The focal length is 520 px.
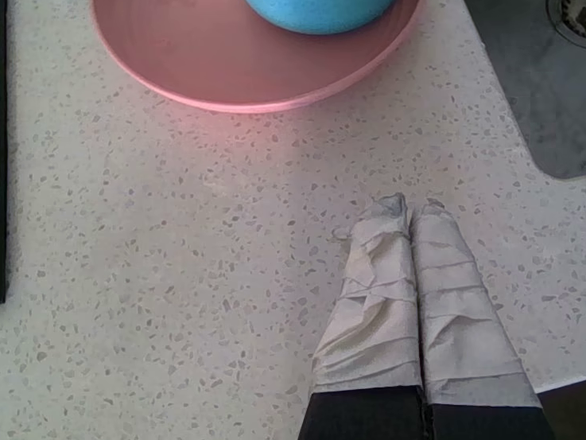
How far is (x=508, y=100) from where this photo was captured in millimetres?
290

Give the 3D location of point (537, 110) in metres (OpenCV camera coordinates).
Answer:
(0.142, -0.064, 0.285)

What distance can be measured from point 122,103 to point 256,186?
10.3cm

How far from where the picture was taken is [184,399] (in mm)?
256

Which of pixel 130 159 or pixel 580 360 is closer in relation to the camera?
pixel 580 360

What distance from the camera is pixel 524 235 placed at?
0.847 ft

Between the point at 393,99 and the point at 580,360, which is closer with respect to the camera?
the point at 580,360

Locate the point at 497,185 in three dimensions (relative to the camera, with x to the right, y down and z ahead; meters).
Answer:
(0.113, -0.019, 0.271)

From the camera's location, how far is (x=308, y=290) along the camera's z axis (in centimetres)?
26.7

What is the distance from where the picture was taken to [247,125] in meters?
0.31

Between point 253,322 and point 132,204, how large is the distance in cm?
9.8

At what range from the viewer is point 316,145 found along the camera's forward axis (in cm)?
29.8

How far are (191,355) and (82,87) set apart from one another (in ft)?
0.60

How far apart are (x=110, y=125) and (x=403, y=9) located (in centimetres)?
18.5

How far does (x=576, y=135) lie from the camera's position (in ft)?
0.90

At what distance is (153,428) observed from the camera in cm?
25.4

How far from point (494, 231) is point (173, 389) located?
18.3 centimetres

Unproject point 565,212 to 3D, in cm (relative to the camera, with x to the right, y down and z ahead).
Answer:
(14.6, -0.4, 25.9)

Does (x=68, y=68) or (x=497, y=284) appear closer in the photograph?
(x=497, y=284)

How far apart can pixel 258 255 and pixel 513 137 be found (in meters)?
0.16

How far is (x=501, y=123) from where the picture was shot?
11.21 inches
